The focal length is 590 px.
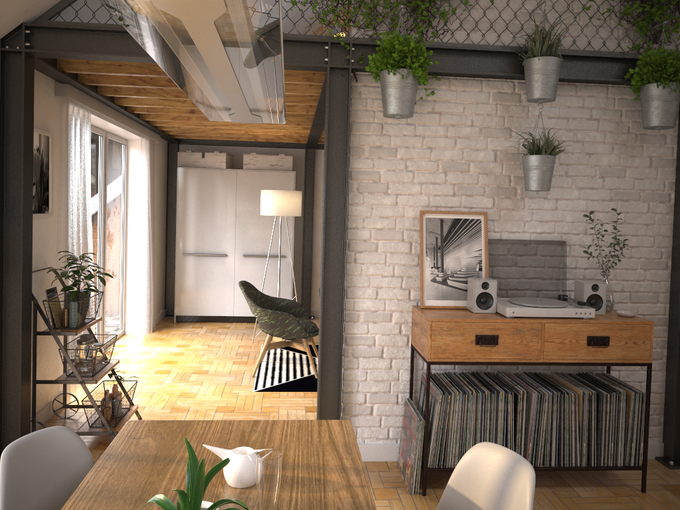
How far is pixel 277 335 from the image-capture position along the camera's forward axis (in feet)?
17.4

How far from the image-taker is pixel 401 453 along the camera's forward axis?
11.4 ft

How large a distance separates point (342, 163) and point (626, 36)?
6.36 feet

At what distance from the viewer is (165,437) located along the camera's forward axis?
195 cm

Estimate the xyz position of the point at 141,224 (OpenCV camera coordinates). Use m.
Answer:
(-2.19, -0.06, 6.46)

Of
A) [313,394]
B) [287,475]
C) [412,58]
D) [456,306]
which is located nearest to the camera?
[287,475]

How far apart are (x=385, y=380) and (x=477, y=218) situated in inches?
44.6

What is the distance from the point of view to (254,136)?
23.8 ft

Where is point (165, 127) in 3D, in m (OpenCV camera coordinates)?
(-2.00, -1.17, 6.76)

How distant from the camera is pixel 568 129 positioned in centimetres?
363

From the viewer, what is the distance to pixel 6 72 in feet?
10.8

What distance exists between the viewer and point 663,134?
369 centimetres

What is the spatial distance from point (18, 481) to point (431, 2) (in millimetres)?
3086

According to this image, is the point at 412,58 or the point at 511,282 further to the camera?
the point at 511,282

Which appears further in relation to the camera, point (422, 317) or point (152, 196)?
point (152, 196)

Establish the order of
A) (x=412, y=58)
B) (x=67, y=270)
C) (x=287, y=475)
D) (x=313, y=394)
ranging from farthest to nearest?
(x=313, y=394) > (x=67, y=270) > (x=412, y=58) > (x=287, y=475)

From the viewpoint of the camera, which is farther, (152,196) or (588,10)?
(152,196)

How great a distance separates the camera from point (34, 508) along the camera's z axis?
1.73 metres

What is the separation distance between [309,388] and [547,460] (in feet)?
7.37

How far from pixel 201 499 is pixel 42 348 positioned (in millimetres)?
3440

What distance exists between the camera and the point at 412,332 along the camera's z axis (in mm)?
3544

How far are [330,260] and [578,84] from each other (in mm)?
1878

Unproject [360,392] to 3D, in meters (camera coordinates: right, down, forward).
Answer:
(0.13, 0.99, 3.58)
